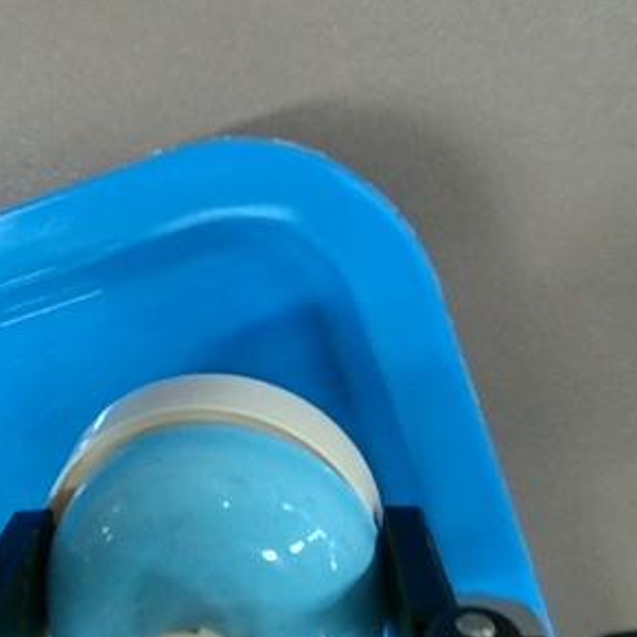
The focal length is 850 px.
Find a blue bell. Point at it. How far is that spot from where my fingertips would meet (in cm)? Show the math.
Where the fingertips would meet: pixel (216, 544), depth: about 16.4 cm
Blue bell: pixel (213, 572), depth: about 12.9 cm
Ahead = object depth - fingertip depth = 12.9 - 16.4 = -3.5 cm
Right of the fingertips: about 0.2 cm
Down from the fingertips: about -0.8 cm
Total distance = sqrt(ahead^2 + right^2 + down^2) = sqrt((-3.5)^2 + 0.2^2 + (-0.8)^2) = 3.6 cm
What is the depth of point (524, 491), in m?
0.188
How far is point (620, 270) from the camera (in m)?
0.176
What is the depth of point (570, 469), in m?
0.186
